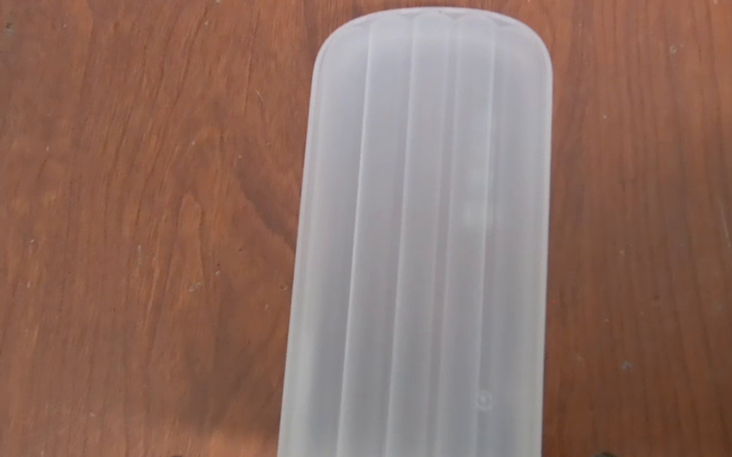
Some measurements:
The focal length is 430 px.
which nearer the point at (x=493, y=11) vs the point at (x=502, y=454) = The point at (x=502, y=454)
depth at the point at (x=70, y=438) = 158 mm
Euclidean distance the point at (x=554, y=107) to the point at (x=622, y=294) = 63 mm
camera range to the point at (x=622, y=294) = 131 mm
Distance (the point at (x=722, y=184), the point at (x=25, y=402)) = 252 mm
